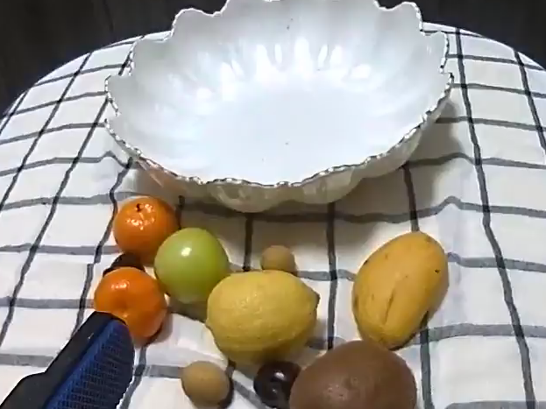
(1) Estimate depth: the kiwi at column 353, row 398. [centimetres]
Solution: It's 23.9 centimetres away.
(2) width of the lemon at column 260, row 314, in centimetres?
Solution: I'd estimate 6.2 centimetres.
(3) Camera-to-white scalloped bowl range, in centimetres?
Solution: Close to 50.1 centimetres.
